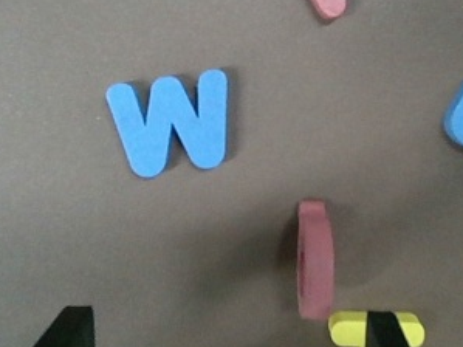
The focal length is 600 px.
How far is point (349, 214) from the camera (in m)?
0.204
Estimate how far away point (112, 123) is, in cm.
19.8
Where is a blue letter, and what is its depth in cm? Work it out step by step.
Location: (146, 140)
Opposite edges: (118, 133), (226, 116)
Span in the image = √((226 − 118)² + (133 − 116)²) = 109 px
Actual span ≈ 3.5 cm
Distance = focal length × actual span / span in the image = 600 × 3.5 / 109 = 19.3 cm
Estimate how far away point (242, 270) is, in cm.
20.4
